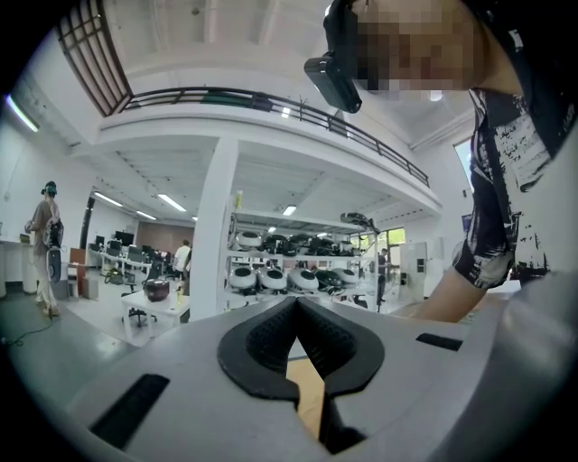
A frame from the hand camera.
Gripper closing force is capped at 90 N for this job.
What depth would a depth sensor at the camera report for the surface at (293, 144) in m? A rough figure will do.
Approx. 1.5 m
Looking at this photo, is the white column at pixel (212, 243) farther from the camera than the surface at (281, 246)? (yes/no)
No
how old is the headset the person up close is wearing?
can't tell from the photo
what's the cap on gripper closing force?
The closing force is capped at 90 N.
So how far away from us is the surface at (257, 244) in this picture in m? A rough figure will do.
Approx. 1.4 m
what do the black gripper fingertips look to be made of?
ridged black rubber or soft plastic
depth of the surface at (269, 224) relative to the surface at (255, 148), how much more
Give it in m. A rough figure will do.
Approx. 0.4 m
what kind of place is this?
a large indoor workshop or lab
